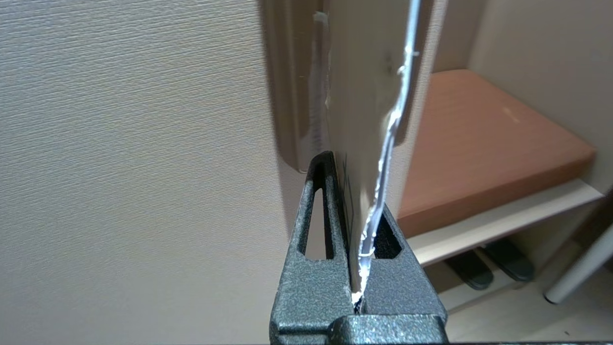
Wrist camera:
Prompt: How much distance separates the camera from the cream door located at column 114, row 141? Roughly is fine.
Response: about 0.15 meters

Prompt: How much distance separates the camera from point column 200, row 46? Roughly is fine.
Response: about 0.14 meters

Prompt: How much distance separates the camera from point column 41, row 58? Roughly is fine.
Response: about 0.12 meters

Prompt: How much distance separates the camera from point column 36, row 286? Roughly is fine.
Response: about 0.19 meters

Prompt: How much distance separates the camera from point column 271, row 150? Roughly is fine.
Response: about 0.19 meters

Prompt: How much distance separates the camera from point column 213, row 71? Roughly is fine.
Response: about 0.15 meters

